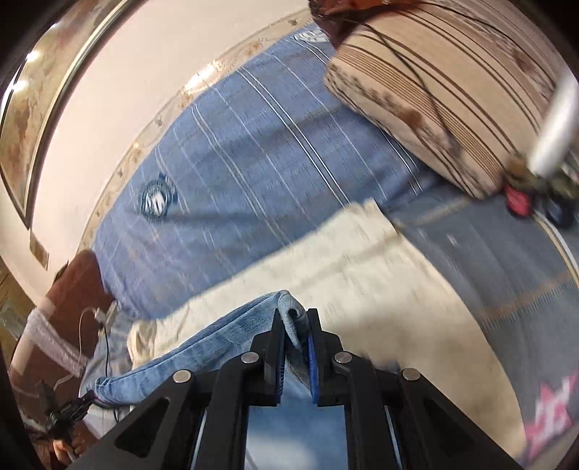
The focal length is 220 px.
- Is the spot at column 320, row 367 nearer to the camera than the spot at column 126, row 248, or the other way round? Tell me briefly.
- The spot at column 320, row 367, it seems.
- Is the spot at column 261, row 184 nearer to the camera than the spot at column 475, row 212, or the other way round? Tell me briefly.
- The spot at column 475, row 212, it seems.
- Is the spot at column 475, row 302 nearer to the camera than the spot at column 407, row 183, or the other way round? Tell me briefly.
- The spot at column 475, row 302, it seems.
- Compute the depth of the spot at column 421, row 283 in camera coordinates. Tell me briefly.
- It's about 9.2 in away.
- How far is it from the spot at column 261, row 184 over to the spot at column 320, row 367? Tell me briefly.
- About 16.6 in.
